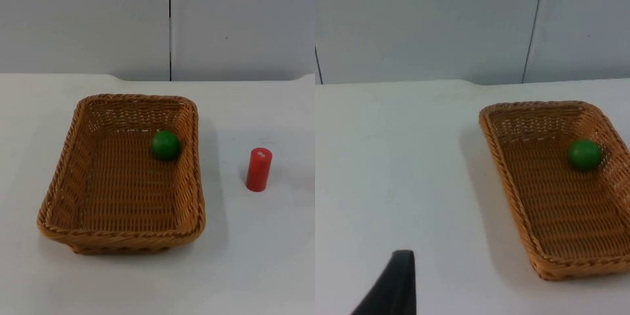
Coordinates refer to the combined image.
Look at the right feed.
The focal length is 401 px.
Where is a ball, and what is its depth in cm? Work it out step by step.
Pixel: (585, 154)
Edges: (585, 139), (585, 170)
Span in the image = 170 - 139 = 31 px
Real span ~ 4.5 cm
Distance = focal length * real span / span in the image = 401 * 4.5 / 31 = 58.2 cm
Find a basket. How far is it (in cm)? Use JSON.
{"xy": [502, 170], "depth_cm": 53.0}
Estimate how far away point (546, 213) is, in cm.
54.1
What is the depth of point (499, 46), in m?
0.790
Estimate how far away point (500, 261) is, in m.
0.497
